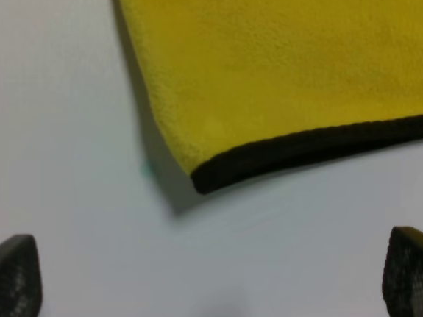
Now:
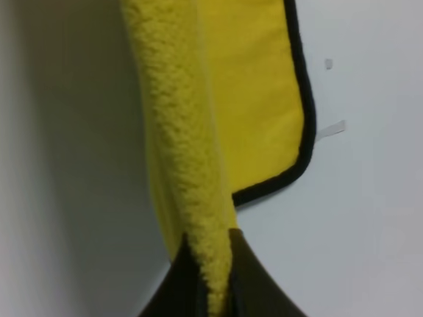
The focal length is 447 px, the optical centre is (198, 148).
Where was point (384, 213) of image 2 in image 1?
out of view
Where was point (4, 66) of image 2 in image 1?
out of view
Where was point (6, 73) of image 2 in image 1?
out of view
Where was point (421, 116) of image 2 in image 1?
out of view
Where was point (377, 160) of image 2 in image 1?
out of view
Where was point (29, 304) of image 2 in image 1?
out of view
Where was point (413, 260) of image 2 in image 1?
out of view
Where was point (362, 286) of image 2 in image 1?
out of view
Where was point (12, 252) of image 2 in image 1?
out of view
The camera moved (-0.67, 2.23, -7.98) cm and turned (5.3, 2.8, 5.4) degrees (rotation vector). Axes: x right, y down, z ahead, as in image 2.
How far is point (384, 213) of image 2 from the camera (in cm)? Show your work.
Match in image 1: out of view, so can't triangulate
Depth by eye ≈ 33.3 cm
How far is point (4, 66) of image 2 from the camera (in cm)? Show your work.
Match in image 1: out of view, so can't triangulate
Depth by eye ≈ 23.4 cm
